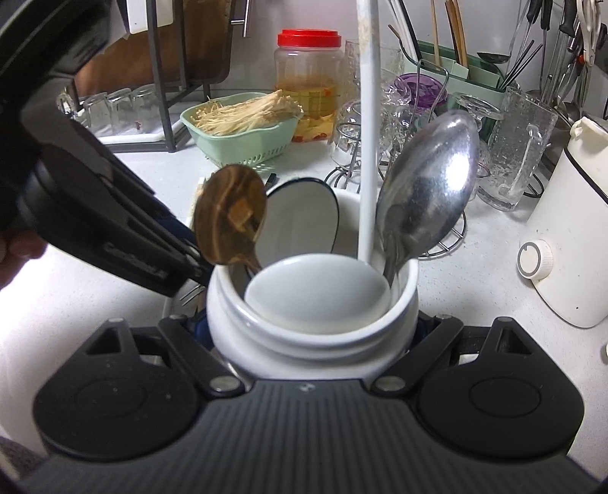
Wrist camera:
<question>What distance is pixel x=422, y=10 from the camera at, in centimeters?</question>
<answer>31.3</answer>
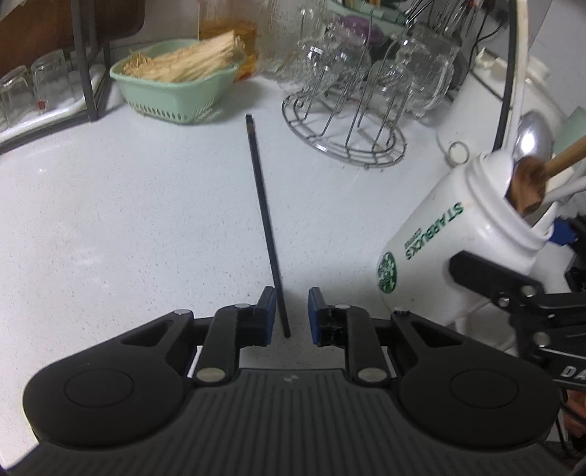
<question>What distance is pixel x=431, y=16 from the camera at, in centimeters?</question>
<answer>37.8</answer>
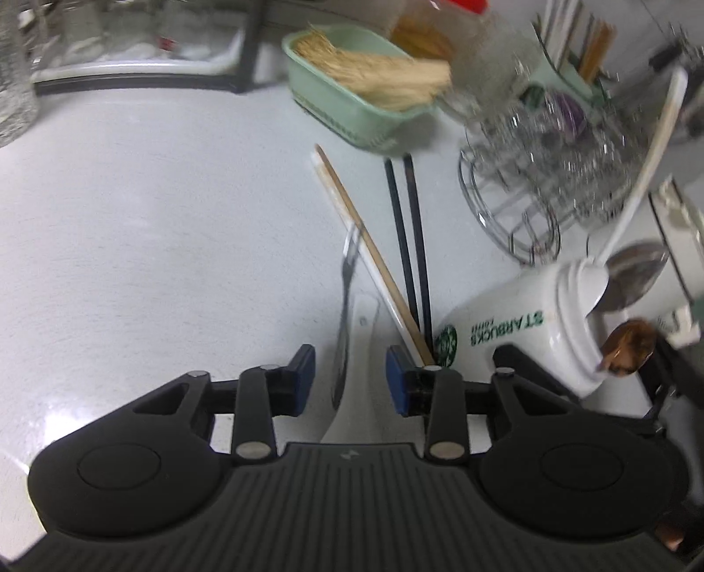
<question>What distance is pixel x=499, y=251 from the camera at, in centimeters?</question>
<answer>31.4</answer>
